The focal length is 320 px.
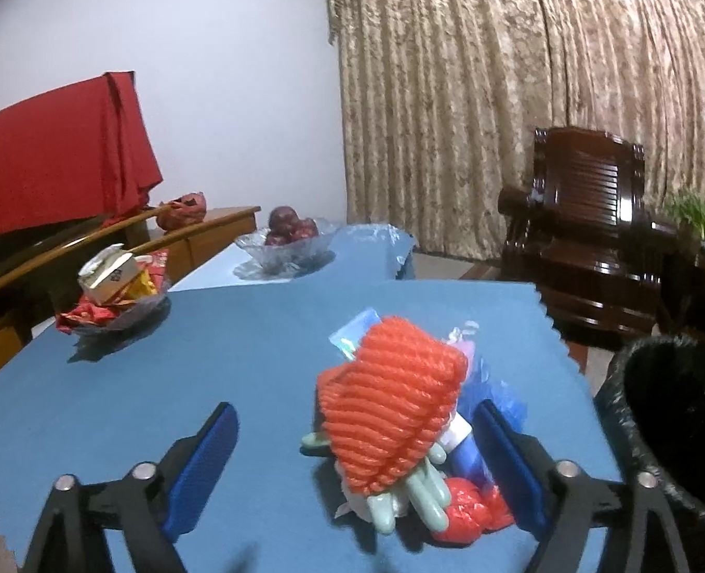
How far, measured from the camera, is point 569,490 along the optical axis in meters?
0.05

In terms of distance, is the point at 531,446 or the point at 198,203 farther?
the point at 198,203

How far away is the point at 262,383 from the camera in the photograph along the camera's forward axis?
38.2cm

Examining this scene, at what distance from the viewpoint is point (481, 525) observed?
6.45 inches

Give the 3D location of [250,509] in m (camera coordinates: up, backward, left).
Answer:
(-0.191, -0.216, 0.090)

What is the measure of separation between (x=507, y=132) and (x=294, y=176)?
4.973ft

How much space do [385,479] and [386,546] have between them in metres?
0.07

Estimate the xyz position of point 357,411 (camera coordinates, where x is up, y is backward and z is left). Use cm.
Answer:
(-7.8, -18.8, -0.3)

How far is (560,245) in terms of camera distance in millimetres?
1324

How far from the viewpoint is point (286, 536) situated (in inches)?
7.56

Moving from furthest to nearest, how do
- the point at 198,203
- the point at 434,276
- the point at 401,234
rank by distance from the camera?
the point at 434,276 → the point at 198,203 → the point at 401,234

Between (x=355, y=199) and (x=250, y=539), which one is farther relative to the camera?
(x=355, y=199)

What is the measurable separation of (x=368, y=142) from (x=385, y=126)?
212 millimetres

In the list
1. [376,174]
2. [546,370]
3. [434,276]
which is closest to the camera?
[546,370]

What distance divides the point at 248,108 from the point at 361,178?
3.693 feet

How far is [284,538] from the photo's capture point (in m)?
0.19

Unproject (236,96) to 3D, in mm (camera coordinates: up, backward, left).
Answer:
(1225, -1670, 729)

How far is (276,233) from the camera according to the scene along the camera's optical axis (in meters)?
0.77

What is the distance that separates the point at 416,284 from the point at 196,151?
1.61 metres

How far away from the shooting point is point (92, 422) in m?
0.30

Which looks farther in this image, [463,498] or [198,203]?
[198,203]

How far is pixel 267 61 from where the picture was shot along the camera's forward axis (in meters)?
1.76

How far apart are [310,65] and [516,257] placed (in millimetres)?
2088
